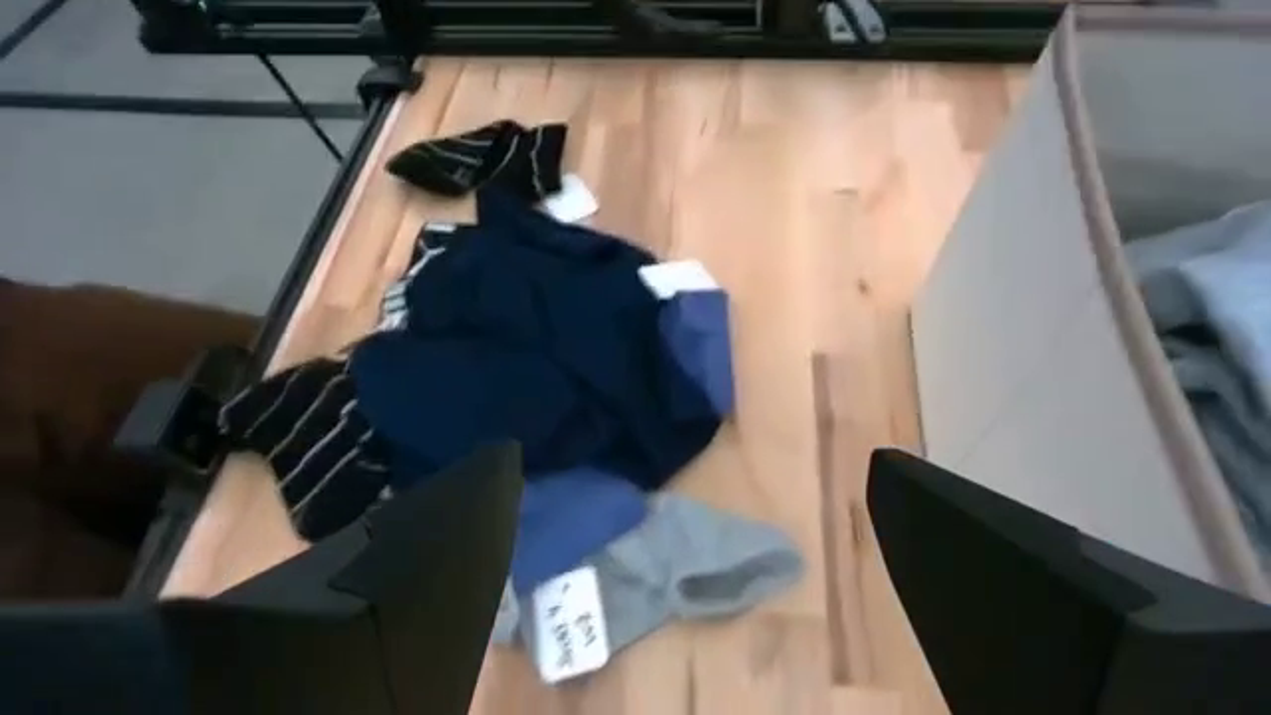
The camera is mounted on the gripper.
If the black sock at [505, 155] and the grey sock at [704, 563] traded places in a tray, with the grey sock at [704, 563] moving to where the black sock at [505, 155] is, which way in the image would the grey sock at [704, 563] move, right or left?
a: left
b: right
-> a
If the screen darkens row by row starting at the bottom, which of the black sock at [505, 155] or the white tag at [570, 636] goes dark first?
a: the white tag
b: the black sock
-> a
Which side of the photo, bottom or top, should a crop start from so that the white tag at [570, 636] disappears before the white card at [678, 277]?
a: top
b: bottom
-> b
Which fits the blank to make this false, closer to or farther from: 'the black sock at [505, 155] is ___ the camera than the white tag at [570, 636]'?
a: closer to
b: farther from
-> a
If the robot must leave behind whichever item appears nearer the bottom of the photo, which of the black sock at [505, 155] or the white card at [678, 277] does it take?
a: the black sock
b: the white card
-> a
